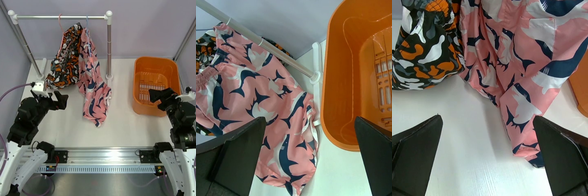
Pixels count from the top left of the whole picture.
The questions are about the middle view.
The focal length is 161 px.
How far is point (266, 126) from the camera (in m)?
0.510
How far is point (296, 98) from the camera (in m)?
0.578
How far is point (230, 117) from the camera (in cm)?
41.6
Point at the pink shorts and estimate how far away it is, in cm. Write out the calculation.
Location: (252, 102)
Edges: (209, 66), (316, 162)
Apparent size = sqrt((316 - 209)^2 + (162 - 66)^2) = 144 px
Physical size: about 40.2 cm
Depth = focal length * physical size / apparent size = 161 * 40.2 / 144 = 44.9 cm
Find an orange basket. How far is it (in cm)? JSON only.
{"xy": [342, 81], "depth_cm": 38.8}
